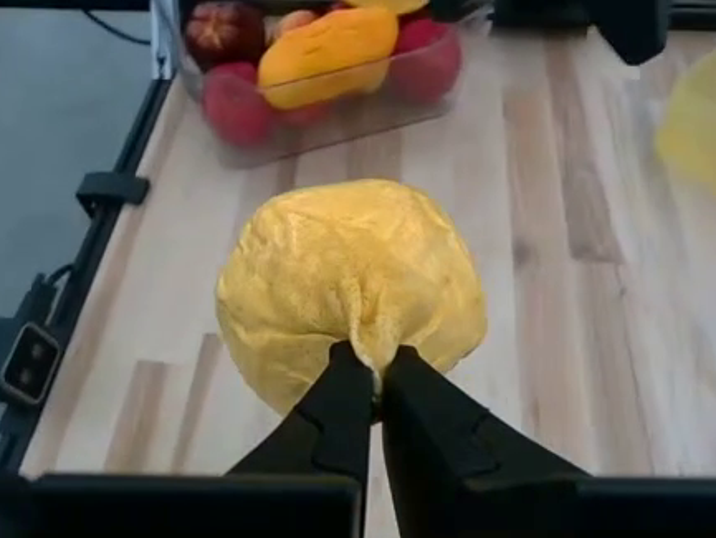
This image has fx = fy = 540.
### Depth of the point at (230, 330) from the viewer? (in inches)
5.3 in

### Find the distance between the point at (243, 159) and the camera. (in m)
0.458 m

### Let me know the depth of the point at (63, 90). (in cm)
175.5 cm

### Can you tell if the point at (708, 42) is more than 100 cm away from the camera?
no

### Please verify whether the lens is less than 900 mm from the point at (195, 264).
yes

